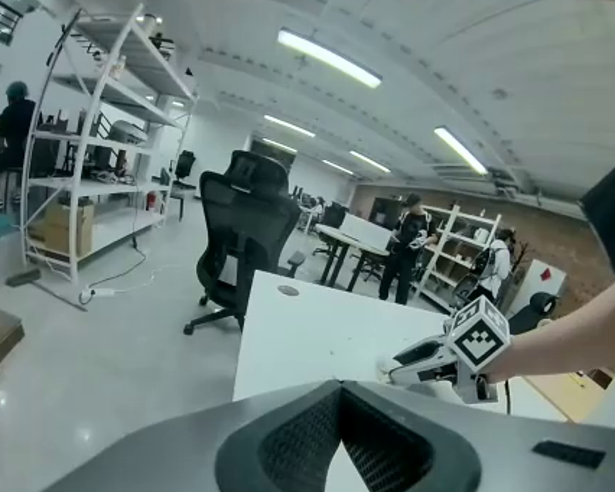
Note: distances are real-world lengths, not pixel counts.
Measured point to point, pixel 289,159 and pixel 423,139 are 3.6 metres apart.
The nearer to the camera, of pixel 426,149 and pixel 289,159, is pixel 426,149.
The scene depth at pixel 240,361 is 0.3 metres.
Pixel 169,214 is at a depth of 3.9 metres.
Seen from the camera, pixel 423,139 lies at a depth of 3.6 metres.
